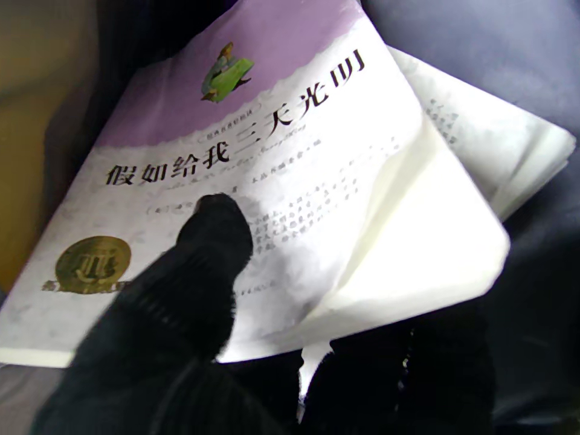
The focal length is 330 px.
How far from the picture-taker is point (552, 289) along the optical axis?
12.4 cm

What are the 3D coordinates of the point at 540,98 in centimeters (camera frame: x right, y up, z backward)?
(9.8, 4.6, -13.6)

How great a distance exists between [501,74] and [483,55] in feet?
0.043

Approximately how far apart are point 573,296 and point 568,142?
5.5 centimetres

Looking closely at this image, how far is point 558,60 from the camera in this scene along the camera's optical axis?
13.3cm

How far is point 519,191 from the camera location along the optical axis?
0.128 meters

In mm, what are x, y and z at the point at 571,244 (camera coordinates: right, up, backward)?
(99, -10, -122)

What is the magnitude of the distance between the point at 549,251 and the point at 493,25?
0.099 metres

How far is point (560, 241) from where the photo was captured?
125 mm

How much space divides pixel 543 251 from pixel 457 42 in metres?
0.101

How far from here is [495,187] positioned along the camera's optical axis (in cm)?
12.8

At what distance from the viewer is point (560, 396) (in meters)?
0.117

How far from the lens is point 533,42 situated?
13.9 centimetres

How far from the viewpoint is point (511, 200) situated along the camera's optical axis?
0.420 feet
